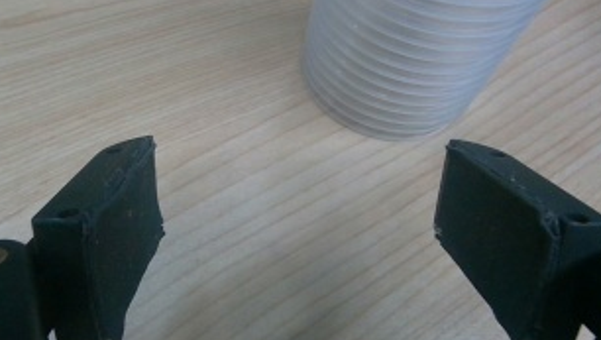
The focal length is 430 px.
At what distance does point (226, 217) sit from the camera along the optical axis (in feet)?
0.446

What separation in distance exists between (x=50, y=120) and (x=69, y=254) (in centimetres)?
10.4

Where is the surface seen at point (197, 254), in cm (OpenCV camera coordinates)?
(-3.1, 2.6, 12.8)

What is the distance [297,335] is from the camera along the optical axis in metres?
0.120

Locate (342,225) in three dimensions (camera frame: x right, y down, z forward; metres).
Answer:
(0.013, 0.018, 0.141)

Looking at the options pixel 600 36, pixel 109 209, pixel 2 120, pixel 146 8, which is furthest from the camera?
pixel 600 36

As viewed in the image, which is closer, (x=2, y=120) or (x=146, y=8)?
(x=2, y=120)

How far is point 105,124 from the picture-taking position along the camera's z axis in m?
0.148

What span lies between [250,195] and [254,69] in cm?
6.0

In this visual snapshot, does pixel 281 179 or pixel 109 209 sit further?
pixel 281 179

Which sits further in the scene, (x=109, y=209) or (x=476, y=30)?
(x=476, y=30)

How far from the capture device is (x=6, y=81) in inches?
5.97

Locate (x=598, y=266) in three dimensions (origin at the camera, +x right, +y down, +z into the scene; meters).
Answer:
(0.046, 0.015, 0.072)

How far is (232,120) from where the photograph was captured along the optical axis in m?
0.158

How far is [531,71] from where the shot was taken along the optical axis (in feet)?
0.649

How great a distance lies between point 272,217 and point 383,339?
4.8 centimetres

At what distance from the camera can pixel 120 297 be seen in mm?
76

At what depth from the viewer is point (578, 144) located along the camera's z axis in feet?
0.581

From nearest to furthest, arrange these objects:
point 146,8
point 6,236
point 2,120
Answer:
point 6,236
point 2,120
point 146,8

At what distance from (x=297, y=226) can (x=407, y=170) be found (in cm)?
4.7

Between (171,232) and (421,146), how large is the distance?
0.096 m

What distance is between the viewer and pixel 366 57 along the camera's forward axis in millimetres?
140

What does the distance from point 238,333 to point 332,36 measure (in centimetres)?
9.8
